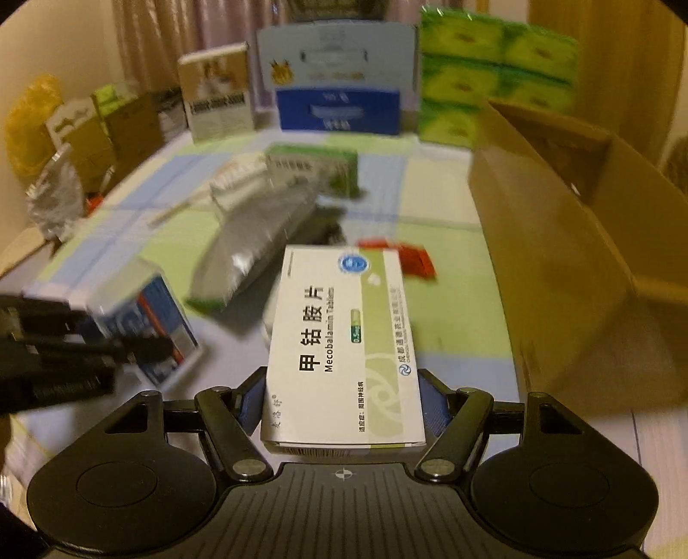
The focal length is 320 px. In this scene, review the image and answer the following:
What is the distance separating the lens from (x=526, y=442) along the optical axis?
60 millimetres

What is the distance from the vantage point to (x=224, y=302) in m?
0.227

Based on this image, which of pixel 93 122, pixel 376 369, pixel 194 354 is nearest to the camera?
pixel 376 369

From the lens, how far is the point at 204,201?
1.315 ft

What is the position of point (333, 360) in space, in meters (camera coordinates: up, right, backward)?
(-0.025, -0.004, -0.129)

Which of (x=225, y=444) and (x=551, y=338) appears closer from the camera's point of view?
(x=225, y=444)

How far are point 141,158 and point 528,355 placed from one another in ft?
4.738

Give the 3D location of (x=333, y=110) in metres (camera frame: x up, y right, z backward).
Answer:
(0.337, -0.017, -0.512)

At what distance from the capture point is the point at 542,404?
7.6cm

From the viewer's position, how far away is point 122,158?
0.943 metres

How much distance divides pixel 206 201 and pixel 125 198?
18.5cm

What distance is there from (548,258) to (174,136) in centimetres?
165.7

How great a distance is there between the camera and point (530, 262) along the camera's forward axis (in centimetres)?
20.1

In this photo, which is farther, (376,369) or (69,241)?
(69,241)

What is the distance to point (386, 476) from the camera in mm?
56

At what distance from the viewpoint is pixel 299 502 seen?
48 millimetres

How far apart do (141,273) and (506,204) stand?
29.2 cm

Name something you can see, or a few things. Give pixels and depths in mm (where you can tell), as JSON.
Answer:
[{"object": "case", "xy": [146, 318], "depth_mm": 177}, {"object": "pill box", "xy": [344, 340], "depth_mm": 133}, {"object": "yellow bag", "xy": [35, 125]}]
